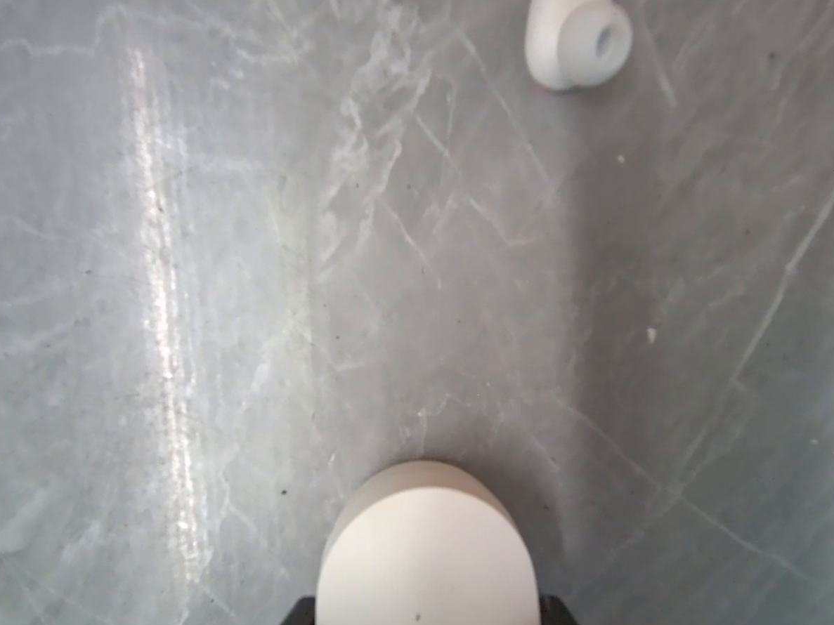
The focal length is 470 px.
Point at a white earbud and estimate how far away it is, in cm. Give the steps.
Position in the image: (577, 46)
Endpoints: (527, 24), (624, 11)
Size in the image = √((624 - 527)² + (24 - 11)²) = 98 px
True size ≈ 1.8 cm
Depth = focal length × true size / size in the image = 470 × 1.8 / 98 = 8.6 cm
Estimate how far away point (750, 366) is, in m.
0.108
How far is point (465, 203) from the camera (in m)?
0.101
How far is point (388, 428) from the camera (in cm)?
10.5
